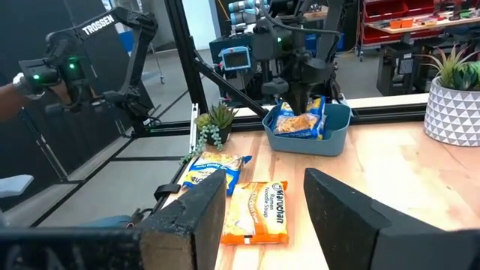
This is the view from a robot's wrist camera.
> How much does the wrist need to advance for the fingertips to be even with the orange-and-yellow crinkly plastic Maruchan packet located at 256,220? A rough figure will do.
Roughly 23cm ahead of the tips.
